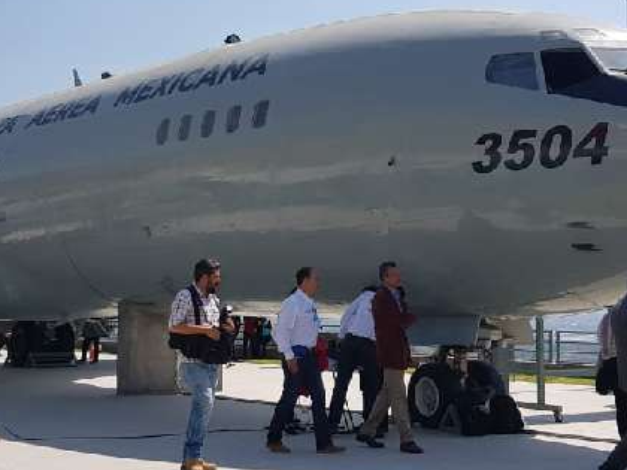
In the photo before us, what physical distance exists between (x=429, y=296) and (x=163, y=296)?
4628 mm

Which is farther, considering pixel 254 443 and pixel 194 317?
pixel 254 443

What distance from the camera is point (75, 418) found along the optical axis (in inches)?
571

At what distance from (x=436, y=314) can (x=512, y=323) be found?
1231 millimetres

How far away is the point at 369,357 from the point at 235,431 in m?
2.12

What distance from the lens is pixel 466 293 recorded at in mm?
12242

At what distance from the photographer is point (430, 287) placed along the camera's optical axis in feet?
40.6

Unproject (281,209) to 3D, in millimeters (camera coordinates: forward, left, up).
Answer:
(13267, 351, 277)

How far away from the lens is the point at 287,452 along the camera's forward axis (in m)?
11.5

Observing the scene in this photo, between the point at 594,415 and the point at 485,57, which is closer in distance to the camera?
the point at 485,57

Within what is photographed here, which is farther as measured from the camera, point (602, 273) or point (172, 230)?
point (172, 230)

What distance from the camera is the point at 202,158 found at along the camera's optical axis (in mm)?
14199

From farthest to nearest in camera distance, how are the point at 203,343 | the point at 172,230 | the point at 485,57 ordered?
the point at 172,230
the point at 485,57
the point at 203,343

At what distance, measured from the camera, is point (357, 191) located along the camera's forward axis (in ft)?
41.1

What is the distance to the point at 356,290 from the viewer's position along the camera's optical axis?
12995mm

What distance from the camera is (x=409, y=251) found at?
12.3 metres

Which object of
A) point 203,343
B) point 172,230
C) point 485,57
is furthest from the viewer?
point 172,230

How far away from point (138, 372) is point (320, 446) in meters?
6.61

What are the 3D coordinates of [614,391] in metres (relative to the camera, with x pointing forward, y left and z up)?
(11.28, -2.76, -1.43)

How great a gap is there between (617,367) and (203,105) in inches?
250

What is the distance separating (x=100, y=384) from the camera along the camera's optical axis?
20.4 metres

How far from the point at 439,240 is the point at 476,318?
3.61 feet

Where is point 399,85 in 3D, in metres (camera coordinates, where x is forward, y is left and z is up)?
(12.49, -0.88, 1.54)
